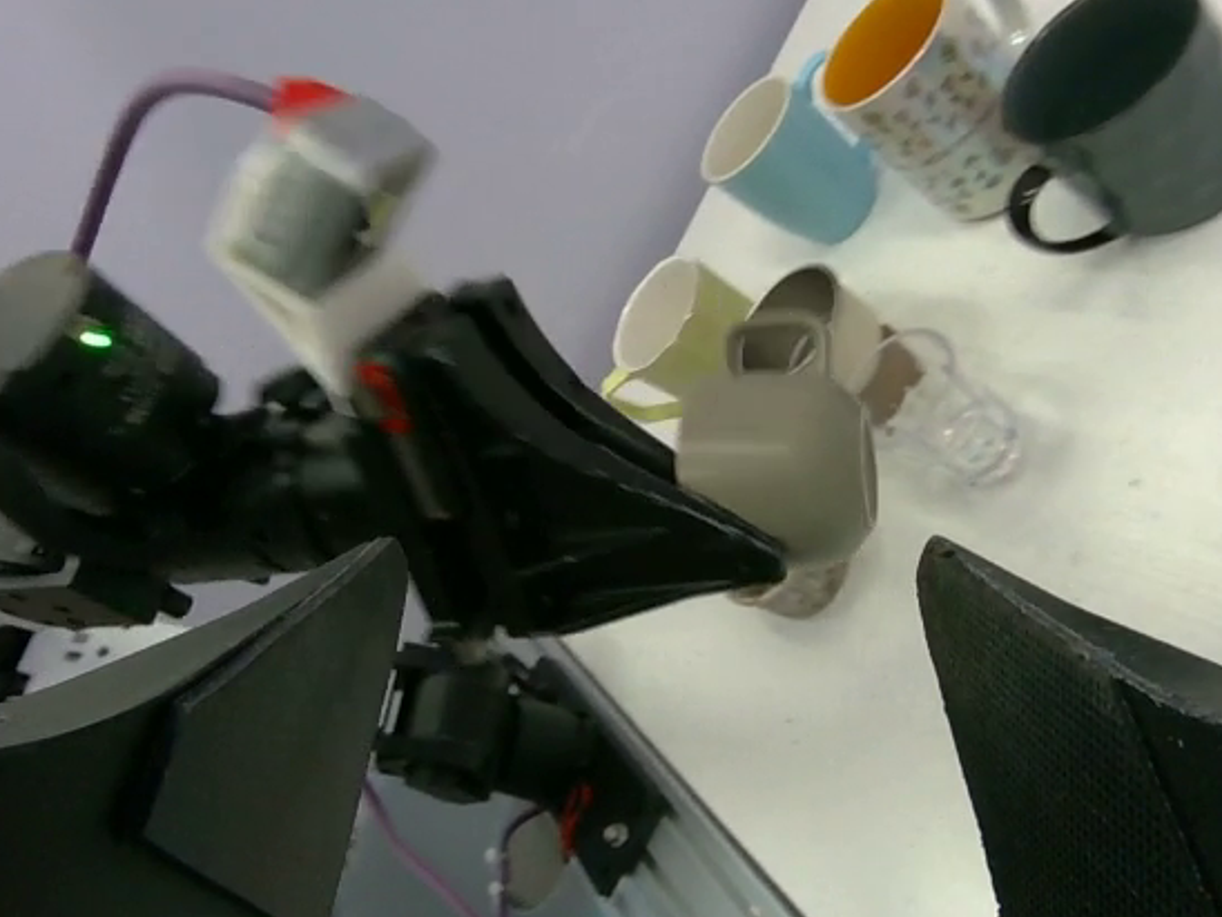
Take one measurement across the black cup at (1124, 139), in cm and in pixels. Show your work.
True span ~ 11.6 cm
Edge pixels: (1061, 12), (1171, 231)
Span in pixels = sqrt((1171 - 1061)**2 + (231 - 12)**2) = 245 px
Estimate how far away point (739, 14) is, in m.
0.84
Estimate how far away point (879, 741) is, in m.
0.42
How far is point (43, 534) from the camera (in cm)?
25.0
